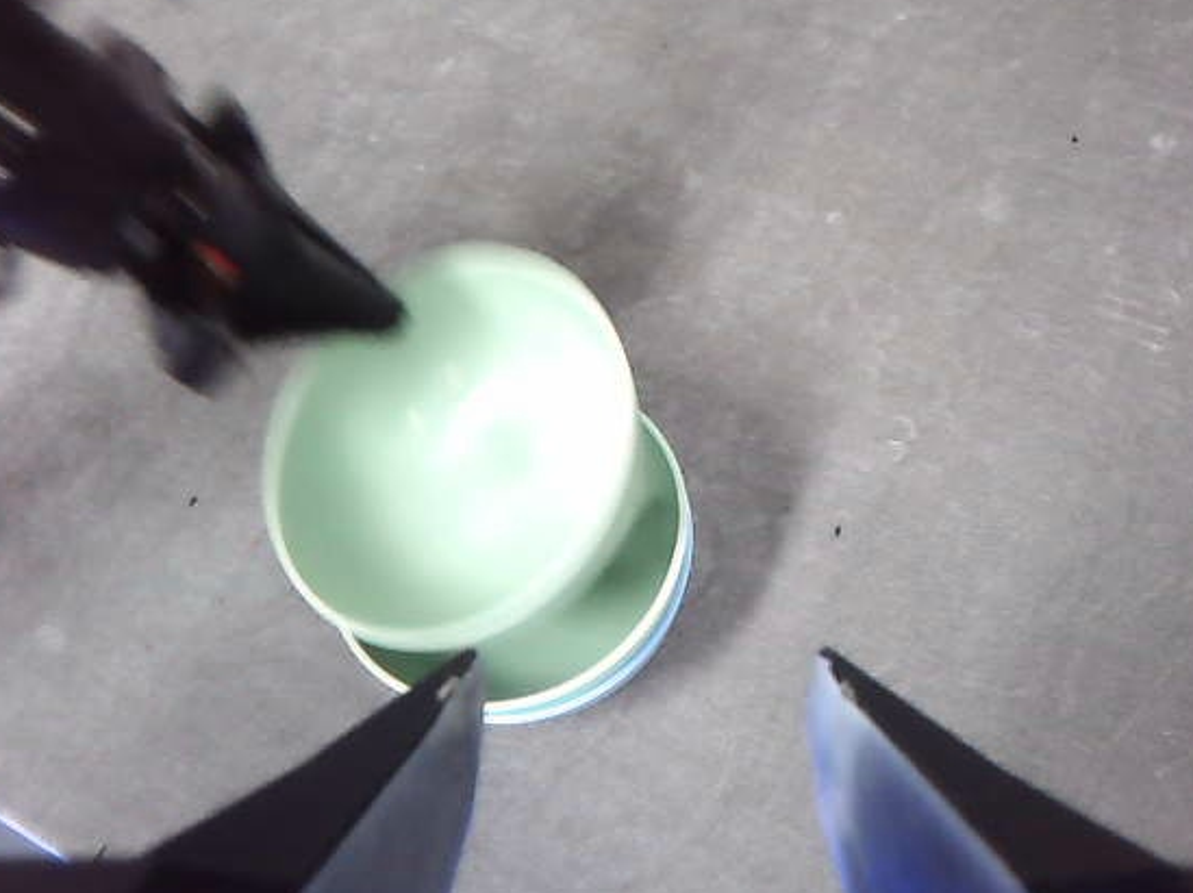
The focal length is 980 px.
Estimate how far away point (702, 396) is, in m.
0.449
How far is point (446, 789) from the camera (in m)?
0.110
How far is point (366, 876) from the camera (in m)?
0.088
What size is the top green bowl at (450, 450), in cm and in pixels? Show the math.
Physical size ≈ 13.0 cm
Opposite edges: (304, 596), (610, 321)
Size in the image = √((610 - 304)² + (596 - 321)²) = 411 px
